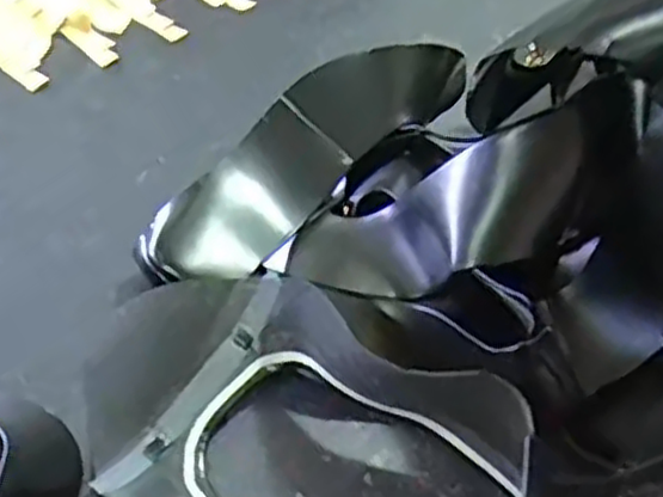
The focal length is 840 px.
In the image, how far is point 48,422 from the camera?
45.9cm

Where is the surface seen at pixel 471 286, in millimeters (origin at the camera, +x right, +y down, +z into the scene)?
(76, 20, 461)

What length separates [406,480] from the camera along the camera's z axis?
1.481ft

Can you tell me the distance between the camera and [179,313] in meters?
0.489

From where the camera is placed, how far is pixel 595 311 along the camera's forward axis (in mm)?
469

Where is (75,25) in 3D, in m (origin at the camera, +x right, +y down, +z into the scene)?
(-0.241, -0.210, 0.785)

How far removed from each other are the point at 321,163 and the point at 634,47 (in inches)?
8.50

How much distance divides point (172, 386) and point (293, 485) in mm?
88

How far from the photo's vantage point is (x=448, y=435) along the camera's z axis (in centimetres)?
44.0

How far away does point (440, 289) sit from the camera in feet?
1.535

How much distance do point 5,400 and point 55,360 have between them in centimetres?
4.1

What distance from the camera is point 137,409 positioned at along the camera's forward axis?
465 mm

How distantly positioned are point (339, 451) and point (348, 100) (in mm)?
234

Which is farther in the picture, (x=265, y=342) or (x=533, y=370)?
(x=265, y=342)

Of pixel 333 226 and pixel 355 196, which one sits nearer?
pixel 333 226

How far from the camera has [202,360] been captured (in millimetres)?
479

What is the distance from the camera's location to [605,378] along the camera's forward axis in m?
0.449

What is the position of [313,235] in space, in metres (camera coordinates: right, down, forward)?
(-0.011, -0.008, 0.526)

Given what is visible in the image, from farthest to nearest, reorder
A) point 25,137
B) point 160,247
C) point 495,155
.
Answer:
point 25,137 → point 160,247 → point 495,155

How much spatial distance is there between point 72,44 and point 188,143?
0.658 ft

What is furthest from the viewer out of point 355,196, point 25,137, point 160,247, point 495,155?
point 25,137

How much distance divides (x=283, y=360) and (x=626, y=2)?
0.254 meters

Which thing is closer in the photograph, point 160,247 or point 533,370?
point 533,370
